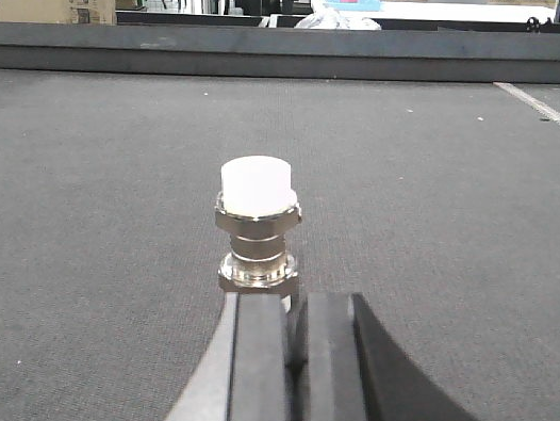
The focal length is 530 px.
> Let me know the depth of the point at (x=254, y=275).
30.9 cm
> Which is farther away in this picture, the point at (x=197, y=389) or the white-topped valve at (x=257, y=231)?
the white-topped valve at (x=257, y=231)
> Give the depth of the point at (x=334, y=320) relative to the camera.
9.9 cm
